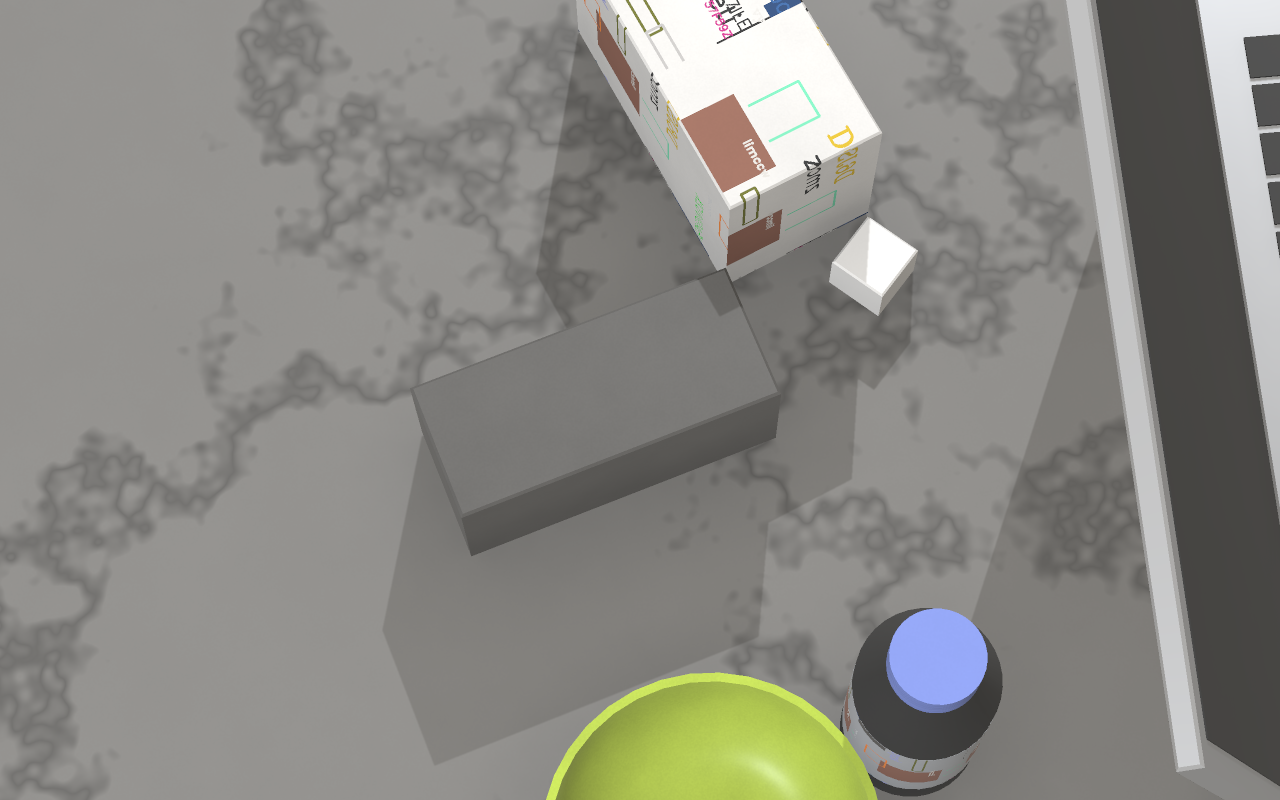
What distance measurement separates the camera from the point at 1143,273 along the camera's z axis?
0.848m

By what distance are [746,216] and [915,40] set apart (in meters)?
0.129

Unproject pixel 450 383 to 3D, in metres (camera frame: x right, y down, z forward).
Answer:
(-0.064, -0.006, 0.974)

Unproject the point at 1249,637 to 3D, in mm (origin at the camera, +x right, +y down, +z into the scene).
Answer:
(188, 73, 891)

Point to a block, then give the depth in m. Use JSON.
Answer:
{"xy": [873, 266], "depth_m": 1.018}

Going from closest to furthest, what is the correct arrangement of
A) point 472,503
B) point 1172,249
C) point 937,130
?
point 1172,249 < point 472,503 < point 937,130

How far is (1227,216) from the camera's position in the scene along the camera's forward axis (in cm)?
101.8

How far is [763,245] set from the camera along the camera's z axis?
1.020 meters

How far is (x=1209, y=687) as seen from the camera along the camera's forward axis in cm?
81.6

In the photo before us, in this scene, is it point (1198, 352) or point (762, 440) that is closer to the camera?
point (1198, 352)

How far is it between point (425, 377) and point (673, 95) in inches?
5.47

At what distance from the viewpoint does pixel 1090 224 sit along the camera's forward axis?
1045 millimetres

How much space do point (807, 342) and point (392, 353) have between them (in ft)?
0.487

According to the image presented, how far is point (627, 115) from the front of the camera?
105.9cm

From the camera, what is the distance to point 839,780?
3.169 feet

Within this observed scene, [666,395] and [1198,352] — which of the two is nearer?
[1198,352]

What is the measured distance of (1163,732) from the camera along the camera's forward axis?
0.989m

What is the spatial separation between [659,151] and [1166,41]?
0.184m
